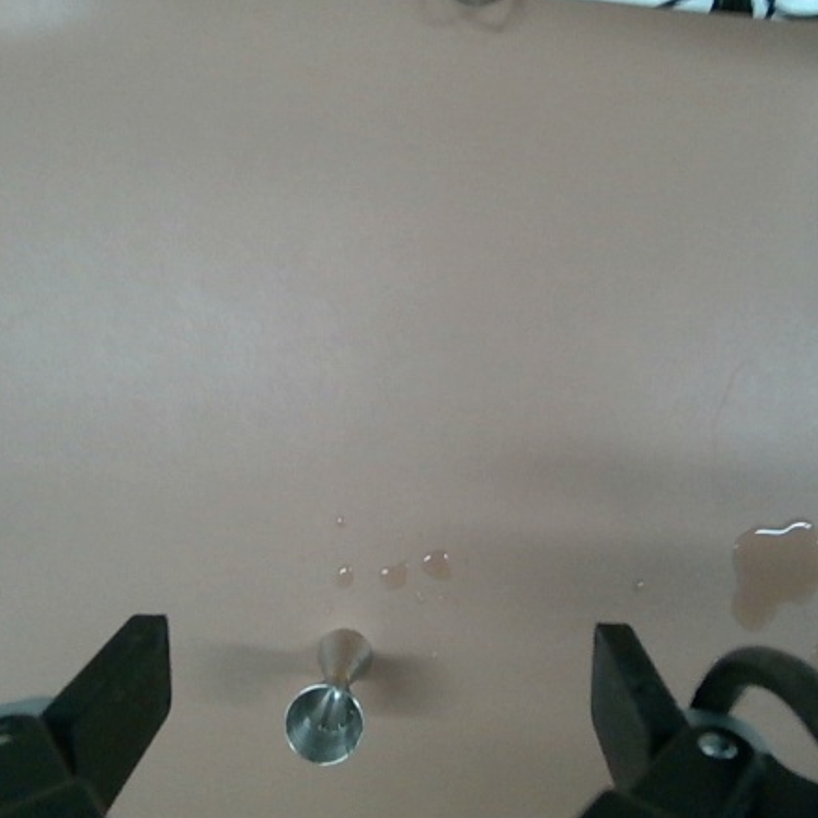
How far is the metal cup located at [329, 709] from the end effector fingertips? 32.9 cm away.
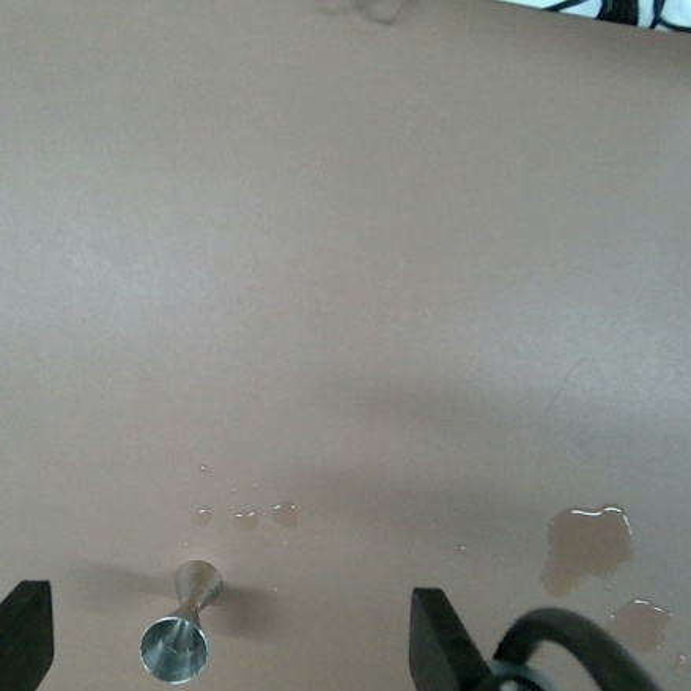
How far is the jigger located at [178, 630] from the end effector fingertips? 31.4 cm away.
